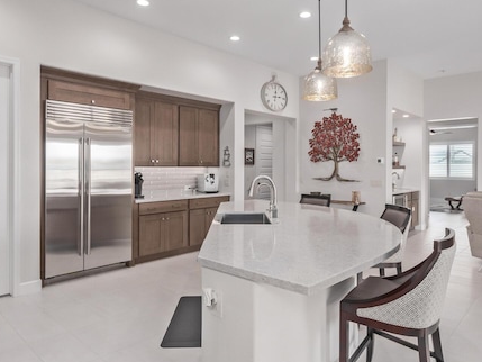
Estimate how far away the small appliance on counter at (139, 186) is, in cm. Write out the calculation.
Edges: (139, 171), (139, 198)
Physical size ≈ 36.9 cm
Apparent size = 198 − 171 = 27 px
Focal length ≈ 360 px
Distance from the camera = focal length × physical size ÷ apparent size = 360 × 36.9 ÷ 27 = 492.0 cm
